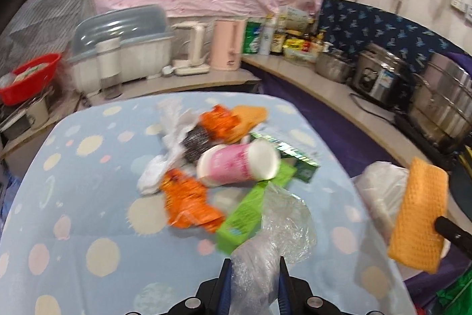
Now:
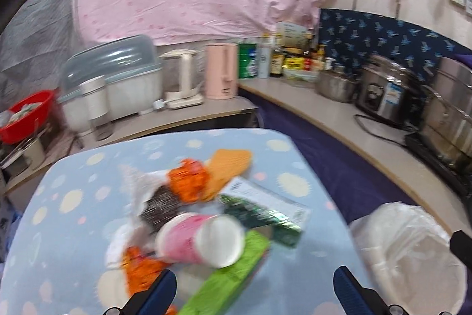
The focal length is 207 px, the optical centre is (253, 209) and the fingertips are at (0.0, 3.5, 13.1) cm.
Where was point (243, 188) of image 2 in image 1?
[268, 130]
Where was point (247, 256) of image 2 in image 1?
[280, 177]
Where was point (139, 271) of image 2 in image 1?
[187, 184]
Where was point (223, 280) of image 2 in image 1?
[264, 193]
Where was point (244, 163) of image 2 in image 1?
[262, 116]
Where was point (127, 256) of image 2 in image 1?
[167, 177]
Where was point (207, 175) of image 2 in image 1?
[236, 119]
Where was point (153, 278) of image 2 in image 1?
[200, 190]
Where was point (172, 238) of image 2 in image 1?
[217, 158]
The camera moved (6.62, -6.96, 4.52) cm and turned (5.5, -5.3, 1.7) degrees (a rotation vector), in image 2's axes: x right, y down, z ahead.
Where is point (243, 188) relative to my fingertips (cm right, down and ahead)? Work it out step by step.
In image 1: (268, 130)
Lens distortion: small
With the camera's turn undone = (268, 130) rotated by (-5.5, 5.3, -1.7) degrees = (285, 151)
Disparity in x = 285 - 243 = 42 px
Pixels from centre = 285 - 253 = 32 px
Depth = (focal length · move right - pixels from centre · move ahead) / disparity = (207 · 6.62 - 32 · 4.52) / 42 = (1370.34 - 144.64) / 42 = 1225.7 / 42 = 29.2 cm
Right of the camera ≈ -1.4 cm
Down from the camera ≈ -3.1 cm
Offset = (right, down, depth) - fingertips = (-1.4, -3.1, 29.2) - (0.0, 3.5, 13.1) = (-1.4, -6.6, 16.1) cm
Would the fingertips close on that exact spot? no
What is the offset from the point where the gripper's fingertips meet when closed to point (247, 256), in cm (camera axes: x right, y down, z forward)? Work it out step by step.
In image 1: (280, 177)
Lens distortion: small
With the camera's turn undone = (280, 177) rotated by (-5.5, 5.3, -1.7) degrees = (299, 196)
Disparity in y = 196 - 256 = -60 px
Pixels from centre = 196 - 209 = -13 px
Depth = (focal length · move down - pixels from centre · move ahead) / disparity = (207 · (-6.96) - (-13) · 4.52) / (-60) = (-1440.72 - (-58.76)) / (-60) = -1381.96 / (-60) = 23.0 cm
Right of the camera = (x - centre x) · depth / focal length = (247 - 253) · 23.0 / 207 = -0.7 cm
Down from the camera = (y - centre y) · depth / focal length = (256 - 209) · 23.0 / 207 = 5.2 cm
Offset = (right, down, depth) - fingertips = (-0.7, 5.2, 23.0) - (0.0, 3.5, 13.1) = (-0.7, 1.7, 9.9) cm
Would the fingertips close on that exact spot? no
